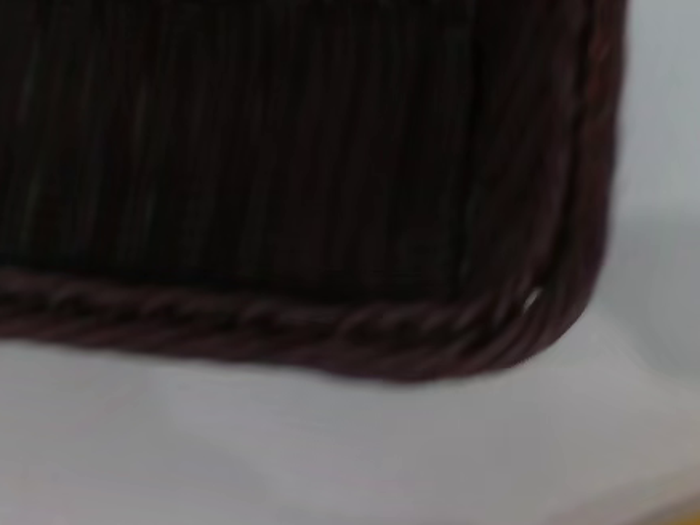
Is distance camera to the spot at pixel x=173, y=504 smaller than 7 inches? No.
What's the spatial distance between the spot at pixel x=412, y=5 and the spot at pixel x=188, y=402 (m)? 0.167 meters.
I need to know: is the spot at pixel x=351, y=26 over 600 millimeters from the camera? No.
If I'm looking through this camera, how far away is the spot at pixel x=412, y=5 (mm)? 364 millimeters.
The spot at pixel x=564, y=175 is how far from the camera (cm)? 21.5 centimeters.
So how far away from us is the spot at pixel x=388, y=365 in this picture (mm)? 205 millimeters.
